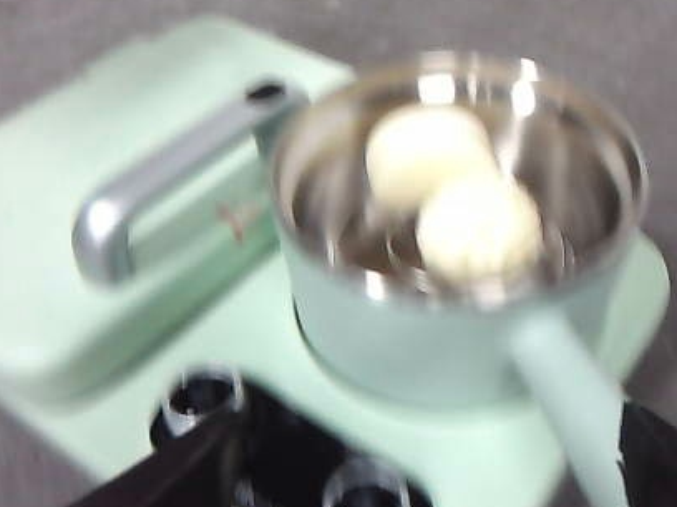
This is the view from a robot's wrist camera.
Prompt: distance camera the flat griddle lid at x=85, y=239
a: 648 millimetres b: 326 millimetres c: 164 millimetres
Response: b: 326 millimetres

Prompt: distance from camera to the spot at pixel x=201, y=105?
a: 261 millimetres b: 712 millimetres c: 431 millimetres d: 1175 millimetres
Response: c: 431 millimetres

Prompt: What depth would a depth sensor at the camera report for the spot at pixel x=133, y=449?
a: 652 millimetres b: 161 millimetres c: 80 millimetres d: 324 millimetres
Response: d: 324 millimetres

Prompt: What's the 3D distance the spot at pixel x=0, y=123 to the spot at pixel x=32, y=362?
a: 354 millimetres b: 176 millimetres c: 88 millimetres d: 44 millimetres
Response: b: 176 millimetres

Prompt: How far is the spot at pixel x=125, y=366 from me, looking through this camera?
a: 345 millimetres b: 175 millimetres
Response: a: 345 millimetres

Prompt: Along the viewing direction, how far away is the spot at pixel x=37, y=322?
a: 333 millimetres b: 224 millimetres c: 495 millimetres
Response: a: 333 millimetres

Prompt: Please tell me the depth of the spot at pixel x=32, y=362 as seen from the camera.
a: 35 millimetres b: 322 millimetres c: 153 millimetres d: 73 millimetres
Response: b: 322 millimetres

